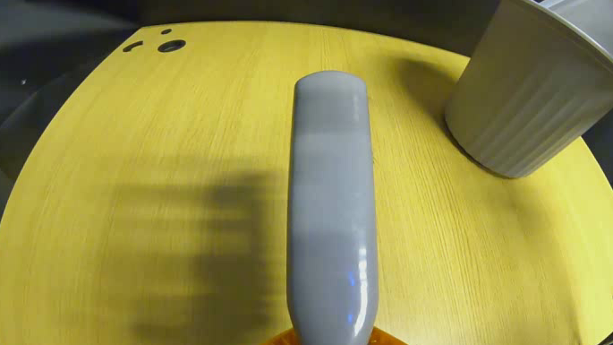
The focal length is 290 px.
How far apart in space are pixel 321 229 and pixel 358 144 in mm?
43

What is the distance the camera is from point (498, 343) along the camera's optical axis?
0.19m

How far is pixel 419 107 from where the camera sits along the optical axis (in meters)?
0.39

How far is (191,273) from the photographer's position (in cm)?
21.4

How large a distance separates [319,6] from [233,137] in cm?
39.4

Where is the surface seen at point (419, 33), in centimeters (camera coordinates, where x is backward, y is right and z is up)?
(-52.4, 23.4, 35.2)

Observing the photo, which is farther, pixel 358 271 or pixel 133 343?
pixel 133 343

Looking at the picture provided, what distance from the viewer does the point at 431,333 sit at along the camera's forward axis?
197 millimetres

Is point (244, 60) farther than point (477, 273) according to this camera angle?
Yes

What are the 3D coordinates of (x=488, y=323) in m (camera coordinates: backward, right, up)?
(-0.202, 0.176, -0.166)

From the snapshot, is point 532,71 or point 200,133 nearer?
point 532,71

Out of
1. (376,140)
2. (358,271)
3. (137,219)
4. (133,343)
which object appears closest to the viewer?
(358,271)

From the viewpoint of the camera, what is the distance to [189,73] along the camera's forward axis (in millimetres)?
387

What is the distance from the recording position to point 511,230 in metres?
0.28

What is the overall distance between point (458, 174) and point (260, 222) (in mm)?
246

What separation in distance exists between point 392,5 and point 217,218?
54.1 centimetres

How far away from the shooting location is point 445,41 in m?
0.53

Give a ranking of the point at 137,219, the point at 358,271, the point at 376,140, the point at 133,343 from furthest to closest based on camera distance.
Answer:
the point at 376,140 → the point at 137,219 → the point at 133,343 → the point at 358,271

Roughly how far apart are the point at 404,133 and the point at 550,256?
277mm

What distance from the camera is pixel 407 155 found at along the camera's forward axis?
1.076 ft

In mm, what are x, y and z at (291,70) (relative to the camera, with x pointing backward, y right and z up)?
(-405, -26, 174)

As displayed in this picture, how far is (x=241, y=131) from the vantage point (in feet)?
1.04

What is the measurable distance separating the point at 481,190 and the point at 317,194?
0.29 m
